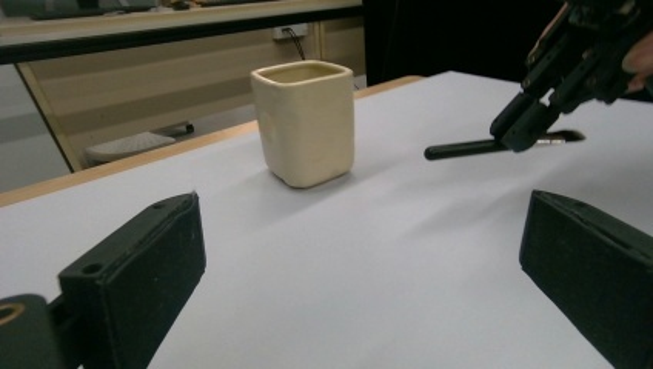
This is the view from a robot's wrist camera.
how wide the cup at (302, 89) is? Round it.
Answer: Best guess: 9 centimeters.
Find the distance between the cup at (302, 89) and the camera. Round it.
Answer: I'd estimate 28 centimeters.
